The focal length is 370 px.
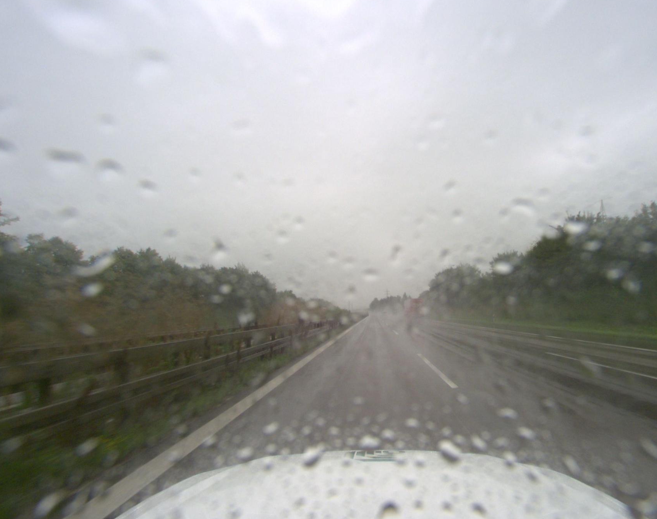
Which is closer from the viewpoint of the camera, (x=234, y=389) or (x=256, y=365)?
(x=234, y=389)

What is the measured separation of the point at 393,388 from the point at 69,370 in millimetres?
5082

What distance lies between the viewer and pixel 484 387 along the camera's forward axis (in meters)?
6.68

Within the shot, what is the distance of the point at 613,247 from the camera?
94.0ft

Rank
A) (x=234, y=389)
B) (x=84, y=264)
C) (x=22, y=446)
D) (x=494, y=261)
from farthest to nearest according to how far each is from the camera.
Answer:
(x=494, y=261) → (x=84, y=264) → (x=234, y=389) → (x=22, y=446)

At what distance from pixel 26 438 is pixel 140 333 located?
395 centimetres

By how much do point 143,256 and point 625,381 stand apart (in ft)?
187

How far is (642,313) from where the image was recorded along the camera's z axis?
21.0 m

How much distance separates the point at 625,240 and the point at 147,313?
3115 cm

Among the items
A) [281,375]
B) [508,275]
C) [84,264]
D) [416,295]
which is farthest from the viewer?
[416,295]

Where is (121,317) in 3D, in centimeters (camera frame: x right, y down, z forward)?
(-339, 100, 659)

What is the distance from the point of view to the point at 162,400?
5864 mm

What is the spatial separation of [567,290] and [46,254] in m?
50.9

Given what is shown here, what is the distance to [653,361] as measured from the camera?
9248 mm

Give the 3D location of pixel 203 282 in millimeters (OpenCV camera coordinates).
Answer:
(-22760, 4652, 72433)

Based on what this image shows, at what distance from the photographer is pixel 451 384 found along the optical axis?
7.14 metres

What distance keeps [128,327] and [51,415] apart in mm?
3421

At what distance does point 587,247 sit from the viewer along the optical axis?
98.2 ft

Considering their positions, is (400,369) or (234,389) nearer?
(234,389)

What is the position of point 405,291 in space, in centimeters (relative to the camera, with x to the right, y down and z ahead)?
(1467, 603, 6890)

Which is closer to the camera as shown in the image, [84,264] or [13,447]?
[13,447]

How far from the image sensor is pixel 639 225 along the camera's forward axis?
1020 inches

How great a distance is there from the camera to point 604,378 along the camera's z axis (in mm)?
6989
